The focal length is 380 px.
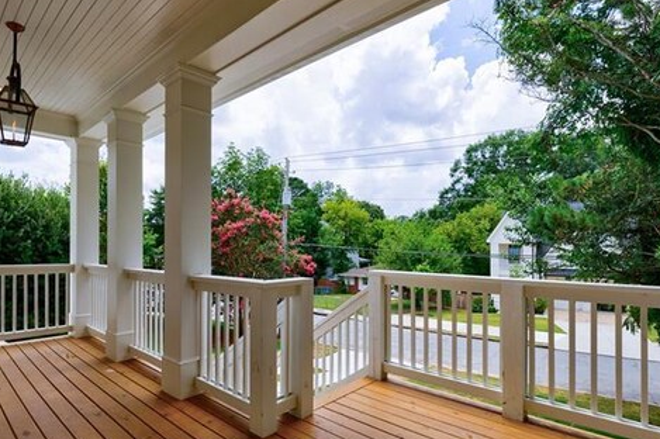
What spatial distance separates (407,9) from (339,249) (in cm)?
1081

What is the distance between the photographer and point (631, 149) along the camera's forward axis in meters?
3.44

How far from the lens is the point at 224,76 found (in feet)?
10.1

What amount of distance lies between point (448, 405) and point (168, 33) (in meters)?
3.33

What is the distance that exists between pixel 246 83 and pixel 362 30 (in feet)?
3.93

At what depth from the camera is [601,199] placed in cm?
400

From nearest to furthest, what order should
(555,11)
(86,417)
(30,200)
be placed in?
1. (86,417)
2. (555,11)
3. (30,200)

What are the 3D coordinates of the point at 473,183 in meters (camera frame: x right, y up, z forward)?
(3.55, 0.87, 10.15)

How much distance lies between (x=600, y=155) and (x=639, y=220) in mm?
702

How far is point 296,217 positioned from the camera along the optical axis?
12.1m

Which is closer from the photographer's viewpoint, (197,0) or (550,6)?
(197,0)

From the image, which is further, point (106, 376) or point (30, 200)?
point (30, 200)

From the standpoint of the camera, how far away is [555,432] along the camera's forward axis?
7.74 feet

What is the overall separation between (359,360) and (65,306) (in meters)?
3.79

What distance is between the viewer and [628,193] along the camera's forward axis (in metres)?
3.84

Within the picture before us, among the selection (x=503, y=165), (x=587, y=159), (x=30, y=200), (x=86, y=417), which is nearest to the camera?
(x=86, y=417)

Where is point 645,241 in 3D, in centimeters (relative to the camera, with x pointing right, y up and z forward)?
(284, -22, 380)

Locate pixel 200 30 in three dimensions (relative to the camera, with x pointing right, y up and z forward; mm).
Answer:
(-880, 1262, 2566)

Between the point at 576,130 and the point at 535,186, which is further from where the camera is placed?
the point at 535,186

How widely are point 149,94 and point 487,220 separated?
7.53m

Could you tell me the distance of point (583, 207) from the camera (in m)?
4.15

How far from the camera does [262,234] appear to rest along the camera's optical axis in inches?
267

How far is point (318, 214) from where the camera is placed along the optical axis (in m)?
13.6
